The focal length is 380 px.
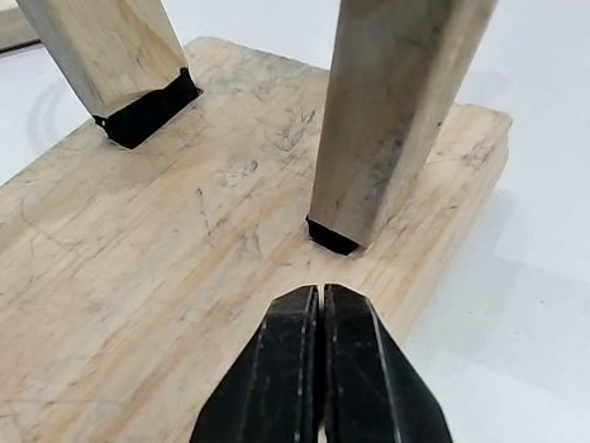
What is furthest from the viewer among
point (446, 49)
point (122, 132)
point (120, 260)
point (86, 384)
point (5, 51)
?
point (5, 51)

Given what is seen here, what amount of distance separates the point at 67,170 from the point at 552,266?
171 mm

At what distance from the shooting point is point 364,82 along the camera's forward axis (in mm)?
79

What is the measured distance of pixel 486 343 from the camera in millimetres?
112

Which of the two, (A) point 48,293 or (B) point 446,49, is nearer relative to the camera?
(B) point 446,49

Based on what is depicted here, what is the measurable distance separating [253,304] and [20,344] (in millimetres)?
61

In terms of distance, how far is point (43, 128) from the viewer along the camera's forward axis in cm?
20.9

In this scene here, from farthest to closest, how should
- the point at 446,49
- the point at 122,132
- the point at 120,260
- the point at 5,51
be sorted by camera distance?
the point at 5,51, the point at 122,132, the point at 120,260, the point at 446,49

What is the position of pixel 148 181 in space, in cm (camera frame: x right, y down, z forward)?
(-4.9, -1.3, 13.6)

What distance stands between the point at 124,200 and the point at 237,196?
0.04m

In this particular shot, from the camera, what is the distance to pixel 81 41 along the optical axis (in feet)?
0.41

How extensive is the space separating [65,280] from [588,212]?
0.17m

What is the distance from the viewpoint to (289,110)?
0.492 feet

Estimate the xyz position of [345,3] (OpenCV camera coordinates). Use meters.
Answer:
(0.009, -0.038, 0.073)

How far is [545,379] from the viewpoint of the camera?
10.3cm

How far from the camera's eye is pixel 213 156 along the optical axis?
14.0cm

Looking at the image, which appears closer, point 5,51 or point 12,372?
point 12,372

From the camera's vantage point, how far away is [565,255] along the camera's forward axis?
0.413 ft

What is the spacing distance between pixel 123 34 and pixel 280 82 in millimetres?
55

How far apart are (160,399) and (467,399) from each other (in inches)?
3.30

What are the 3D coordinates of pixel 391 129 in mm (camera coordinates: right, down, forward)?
(20, -19, 82)

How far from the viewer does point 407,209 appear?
0.12m

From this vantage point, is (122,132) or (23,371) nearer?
(23,371)
